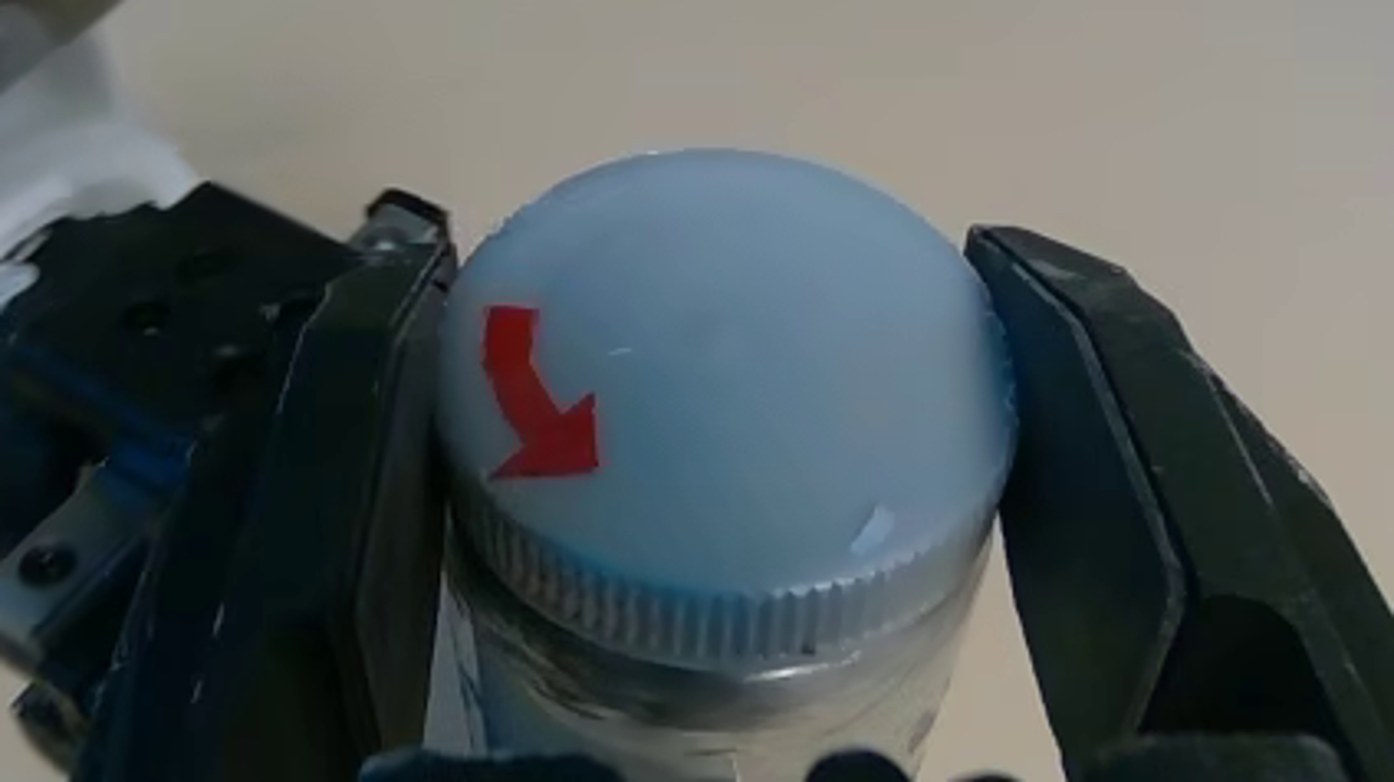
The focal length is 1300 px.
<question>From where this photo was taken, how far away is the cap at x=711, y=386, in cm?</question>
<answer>10.7</answer>
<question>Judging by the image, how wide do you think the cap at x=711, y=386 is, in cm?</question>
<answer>4.8</answer>
